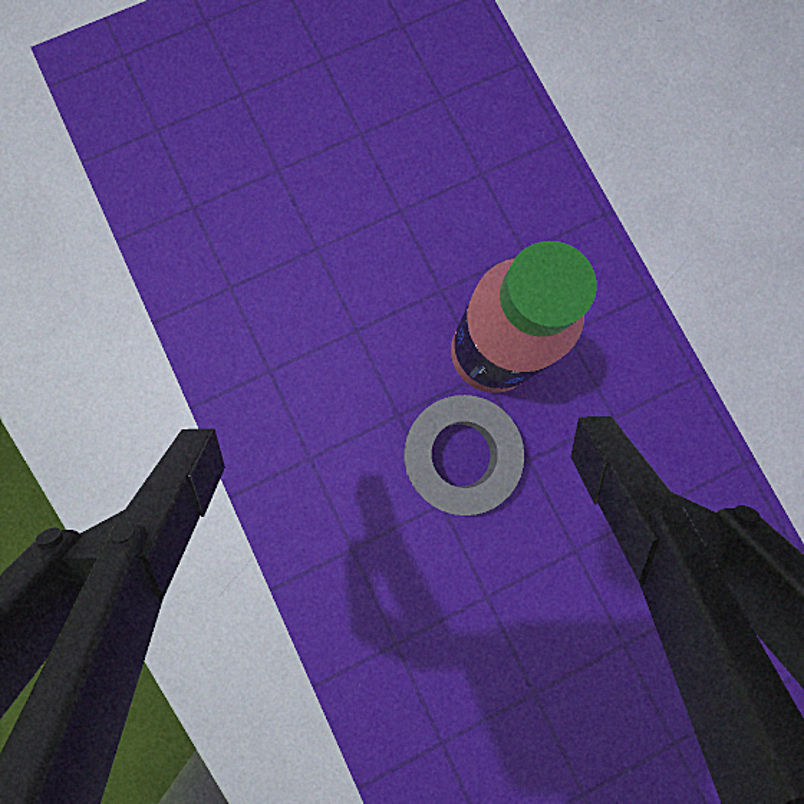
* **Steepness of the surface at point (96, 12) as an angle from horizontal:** 1°
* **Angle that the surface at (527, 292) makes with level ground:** 0°
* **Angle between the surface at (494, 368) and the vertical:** 0°
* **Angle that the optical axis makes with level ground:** 83°
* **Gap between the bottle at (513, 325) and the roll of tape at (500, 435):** 0.007 m
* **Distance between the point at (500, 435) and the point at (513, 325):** 0.077 m
